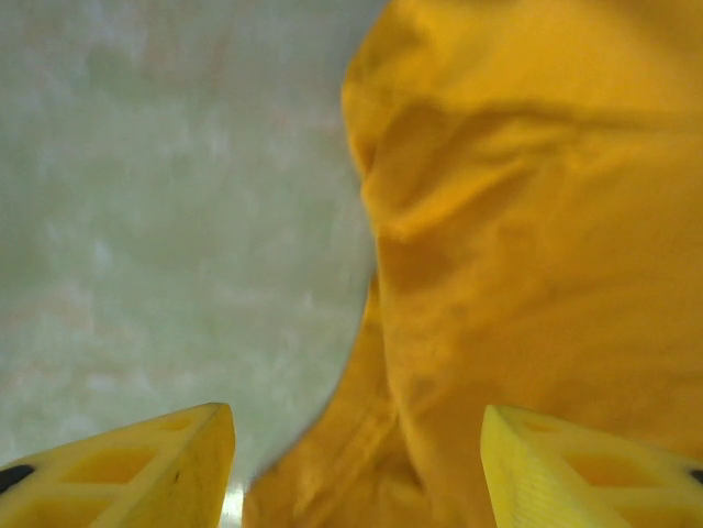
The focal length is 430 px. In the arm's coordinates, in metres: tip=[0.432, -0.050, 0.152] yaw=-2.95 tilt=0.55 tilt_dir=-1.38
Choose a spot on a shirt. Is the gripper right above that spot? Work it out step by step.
Shirt: pixel (527, 220)
Going straight down, the gripper lands at: (357, 329)
Offset right in the image ~ 0.074 m
Offset up in the image ~ 0.053 m
Image right, in the arm's axes = (cos(yaw), sin(yaw)) = (cos(-2.95), sin(-2.95)) = (-0.982, -0.190)
Image up, in the arm's axes = (-sin(yaw), cos(yaw)) = (0.190, -0.982)
Move = offset right * image right + offset up * image up = 0.074 * (-0.982, -0.190) + 0.053 * (0.190, -0.982) = (-0.063, -0.066) m
New position = tip + move = (0.432, -0.050) + (-0.063, -0.066) = (0.369, -0.116) m
Length of the move = sqrt((-0.063)**2 + (-0.066)**2) = 0.091 m
Lined up (within 0.02 m)? 0.091 >= 0.02, so no
